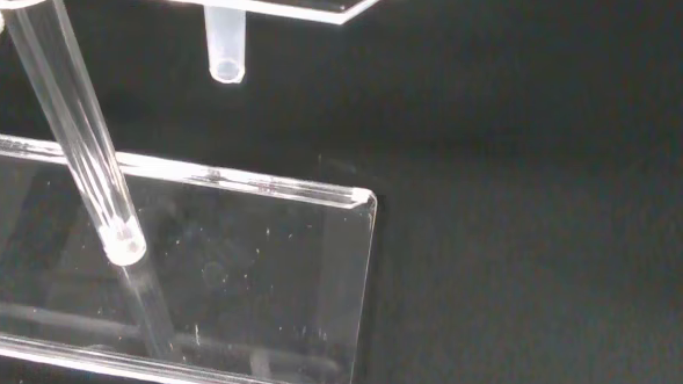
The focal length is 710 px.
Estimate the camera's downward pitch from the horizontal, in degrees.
55
